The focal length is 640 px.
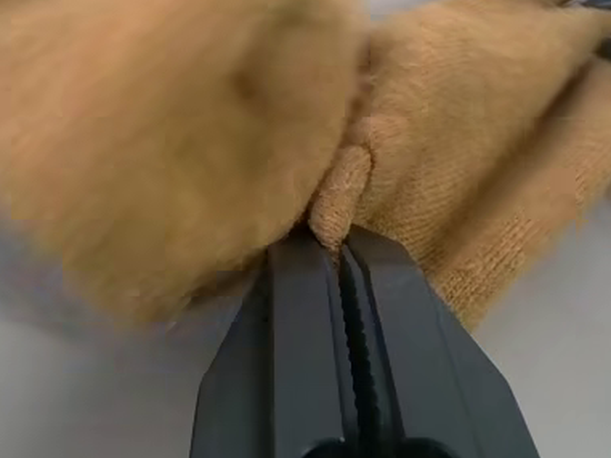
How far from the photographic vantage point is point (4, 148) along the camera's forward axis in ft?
0.244

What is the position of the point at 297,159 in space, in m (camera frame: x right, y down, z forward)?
(-0.001, -0.009, 0.086)

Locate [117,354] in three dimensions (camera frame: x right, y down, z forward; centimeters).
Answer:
(-2.4, 1.6, 8.2)

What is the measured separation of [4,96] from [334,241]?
45 mm

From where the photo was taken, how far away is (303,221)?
0.285 ft

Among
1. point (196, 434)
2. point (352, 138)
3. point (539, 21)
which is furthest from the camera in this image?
point (539, 21)

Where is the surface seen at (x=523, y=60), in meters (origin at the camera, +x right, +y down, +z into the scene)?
(0.043, -0.034, 0.127)

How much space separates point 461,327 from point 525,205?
1.89 inches

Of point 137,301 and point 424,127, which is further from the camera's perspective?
point 424,127

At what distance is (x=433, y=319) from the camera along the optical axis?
7.2 cm

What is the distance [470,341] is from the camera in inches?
2.79

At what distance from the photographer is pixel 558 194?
11.7cm

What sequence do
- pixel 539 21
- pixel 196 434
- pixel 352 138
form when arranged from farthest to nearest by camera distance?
pixel 539 21 → pixel 352 138 → pixel 196 434

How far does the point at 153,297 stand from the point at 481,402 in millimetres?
40

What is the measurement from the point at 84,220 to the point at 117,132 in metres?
0.012

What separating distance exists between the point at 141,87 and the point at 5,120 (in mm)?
19

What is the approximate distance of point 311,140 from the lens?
0.087 m

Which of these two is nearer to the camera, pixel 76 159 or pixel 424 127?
pixel 76 159

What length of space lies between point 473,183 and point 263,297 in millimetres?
53

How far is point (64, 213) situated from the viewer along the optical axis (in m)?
0.074

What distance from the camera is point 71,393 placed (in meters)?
0.081

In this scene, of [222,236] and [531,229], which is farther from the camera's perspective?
[531,229]

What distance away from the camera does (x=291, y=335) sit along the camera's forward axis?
2.68 inches
